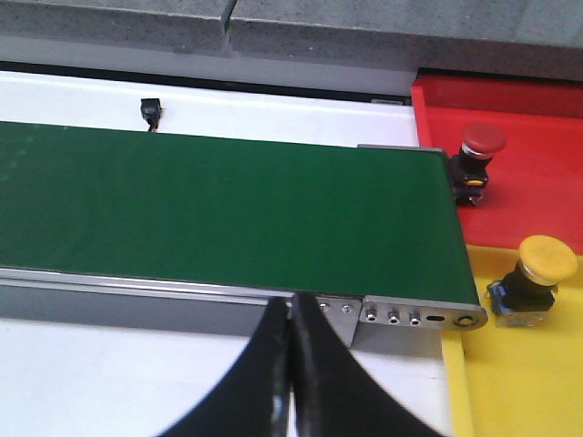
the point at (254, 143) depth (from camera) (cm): 38.9
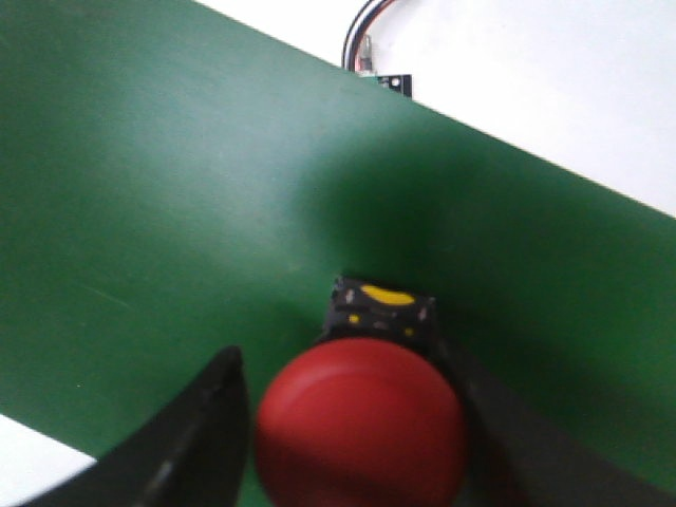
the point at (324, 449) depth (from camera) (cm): 8.5
